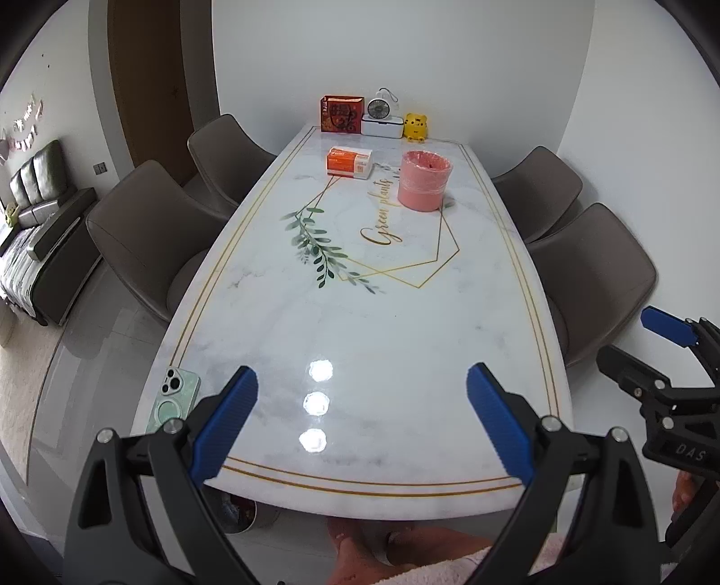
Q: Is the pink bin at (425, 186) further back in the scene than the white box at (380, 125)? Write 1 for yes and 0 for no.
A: 0
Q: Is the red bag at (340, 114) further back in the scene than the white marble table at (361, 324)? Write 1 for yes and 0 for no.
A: 1
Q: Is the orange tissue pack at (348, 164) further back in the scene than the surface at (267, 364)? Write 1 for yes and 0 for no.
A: 1
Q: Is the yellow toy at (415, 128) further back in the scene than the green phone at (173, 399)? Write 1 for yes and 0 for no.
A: 1
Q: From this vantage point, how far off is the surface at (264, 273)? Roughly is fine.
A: About 54 centimeters.
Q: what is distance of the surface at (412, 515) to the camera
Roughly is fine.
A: About 28 centimeters.
